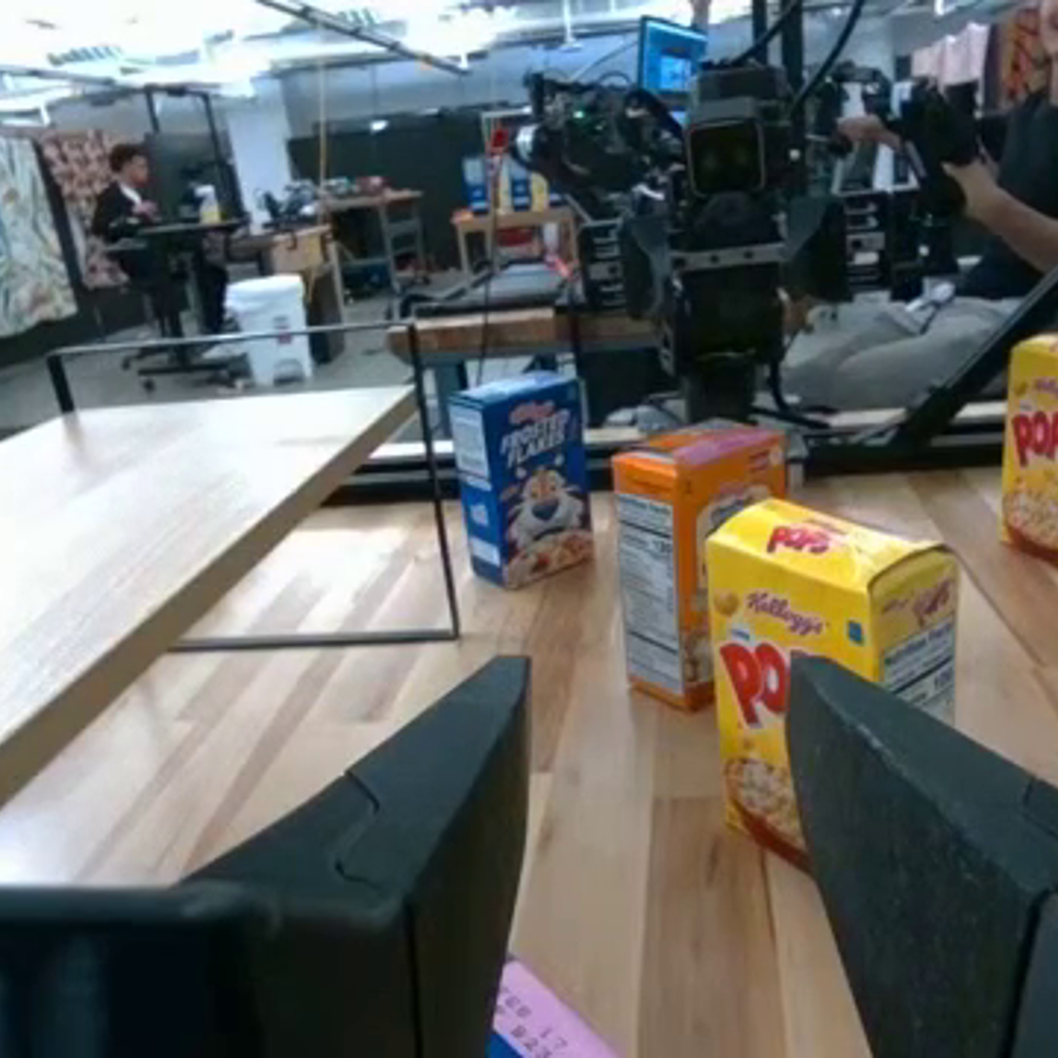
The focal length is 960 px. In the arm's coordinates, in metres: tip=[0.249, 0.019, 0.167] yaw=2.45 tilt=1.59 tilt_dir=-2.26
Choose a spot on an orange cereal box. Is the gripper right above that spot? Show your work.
Orange cereal box: pixel (700, 471)
Going straight down, the gripper lands: below the image
Gap right in the image ≈ 0.032 m
Gap up in the image ≈ 0.300 m
Image right, in the arm's axes = (cos(yaw), sin(yaw)) = (cos(2.45), sin(2.45)) = (-0.770, 0.638)
Image up, in the arm's axes = (-sin(yaw), cos(yaw)) = (-0.638, -0.770)
Move = gap right · image right + gap up · image up = 0.032 · (-0.770, 0.638) + 0.300 · (-0.638, -0.770) = (-0.216, -0.211) m
New position = tip + move = (0.249, 0.019) + (-0.216, -0.211) = (0.033, -0.192) m
Distance to move = √((-0.216)² + (-0.211)²) = 0.302 m
Lined up (within 0.02 m)? 0.302 ≥ 0.02, so no
